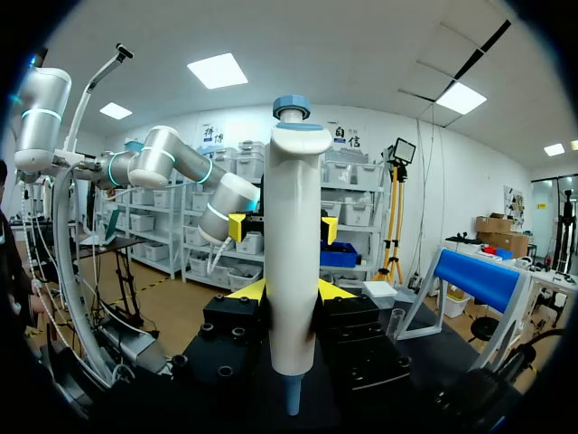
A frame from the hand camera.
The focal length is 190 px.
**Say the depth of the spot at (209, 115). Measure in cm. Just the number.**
265.0

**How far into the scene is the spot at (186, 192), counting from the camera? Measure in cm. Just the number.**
237.7

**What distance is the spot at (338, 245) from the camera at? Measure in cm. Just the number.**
229.9

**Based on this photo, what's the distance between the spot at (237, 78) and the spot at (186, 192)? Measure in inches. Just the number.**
65.7

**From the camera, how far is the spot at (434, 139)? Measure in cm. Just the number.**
223.9

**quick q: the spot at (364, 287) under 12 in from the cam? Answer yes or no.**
No.

